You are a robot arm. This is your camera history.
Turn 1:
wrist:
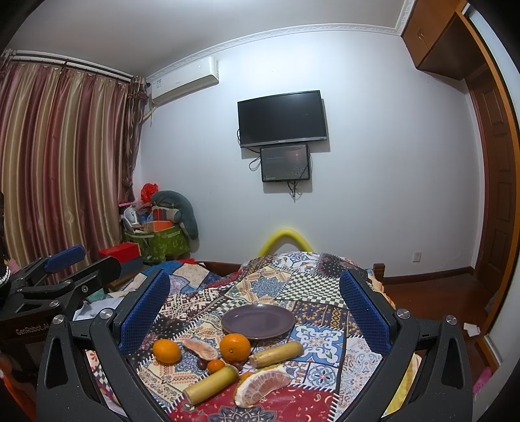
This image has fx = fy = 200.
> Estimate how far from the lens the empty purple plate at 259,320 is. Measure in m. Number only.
0.50
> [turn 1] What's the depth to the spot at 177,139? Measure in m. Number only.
1.91
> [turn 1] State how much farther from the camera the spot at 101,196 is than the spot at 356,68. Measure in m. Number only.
0.28
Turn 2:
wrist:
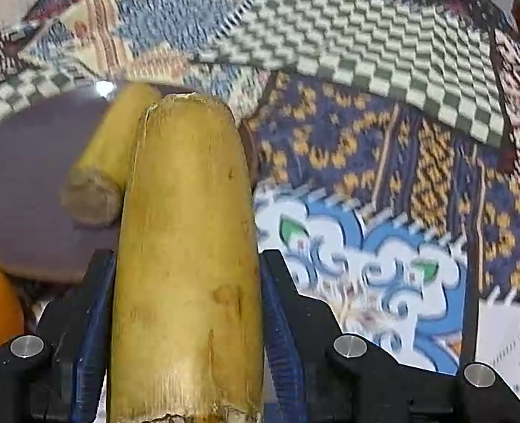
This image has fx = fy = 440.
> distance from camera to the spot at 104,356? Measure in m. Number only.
0.09
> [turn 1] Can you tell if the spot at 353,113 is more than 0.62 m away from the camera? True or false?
True
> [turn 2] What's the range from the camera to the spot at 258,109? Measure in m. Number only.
0.31
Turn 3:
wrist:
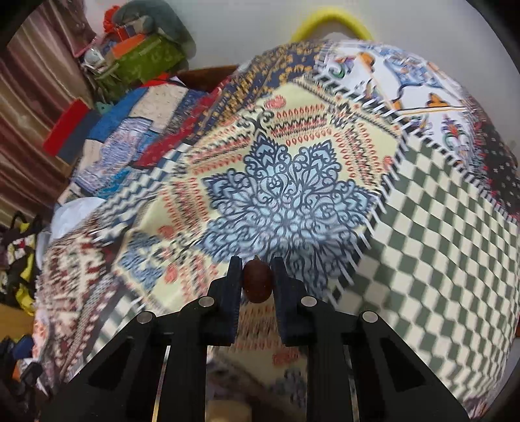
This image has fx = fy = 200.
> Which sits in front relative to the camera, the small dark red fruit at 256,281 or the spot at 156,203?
small dark red fruit at 256,281
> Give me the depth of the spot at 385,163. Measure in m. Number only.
0.13
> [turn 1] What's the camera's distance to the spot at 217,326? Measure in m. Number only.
0.47
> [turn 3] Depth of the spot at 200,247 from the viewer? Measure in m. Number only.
0.15
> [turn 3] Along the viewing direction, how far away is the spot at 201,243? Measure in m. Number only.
0.15
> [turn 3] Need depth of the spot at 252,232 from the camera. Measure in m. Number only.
0.15
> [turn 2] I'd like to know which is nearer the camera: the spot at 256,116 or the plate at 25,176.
plate at 25,176
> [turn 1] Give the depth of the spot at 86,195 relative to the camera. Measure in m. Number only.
1.42
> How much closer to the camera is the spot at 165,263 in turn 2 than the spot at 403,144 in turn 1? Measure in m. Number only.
1.16
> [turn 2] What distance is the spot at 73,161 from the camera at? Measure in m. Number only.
0.27
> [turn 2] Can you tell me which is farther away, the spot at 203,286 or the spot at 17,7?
spot at 17,7
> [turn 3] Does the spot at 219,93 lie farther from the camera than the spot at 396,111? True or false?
True
